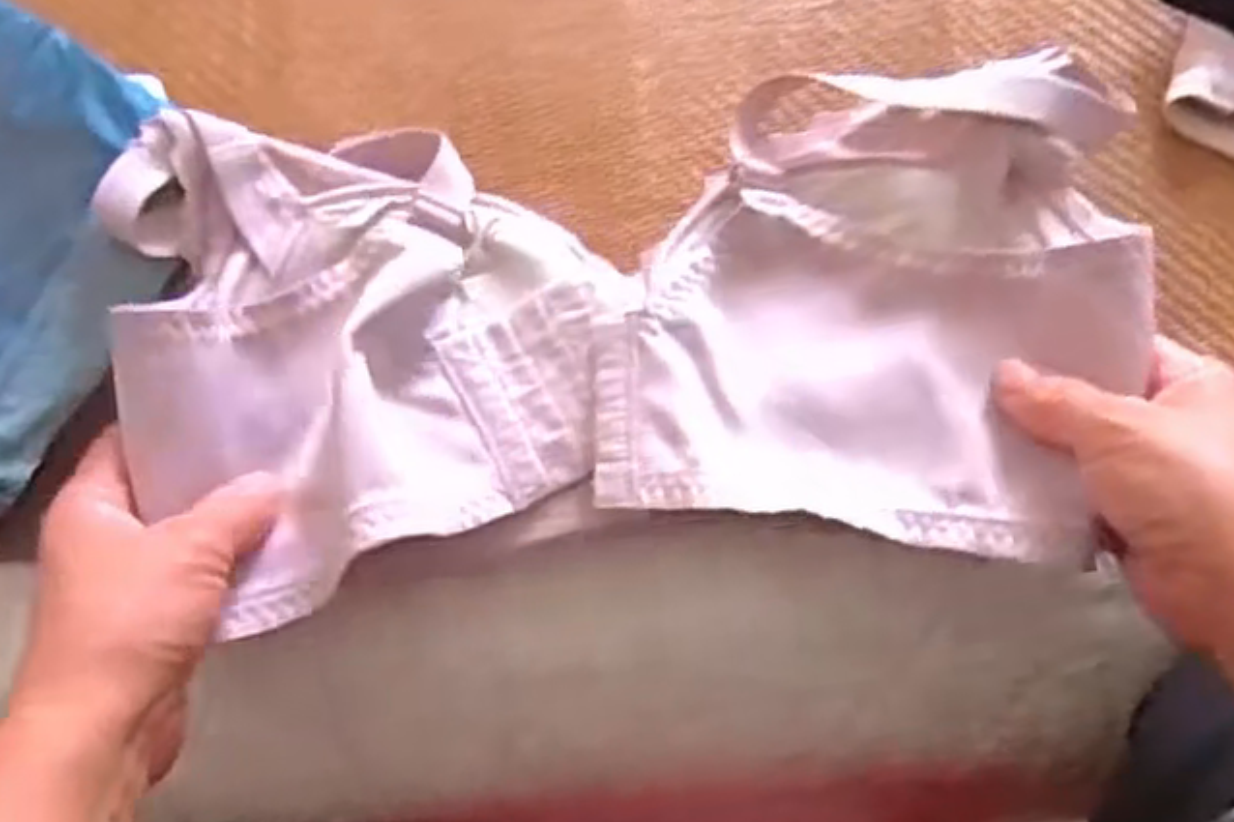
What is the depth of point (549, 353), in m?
0.42
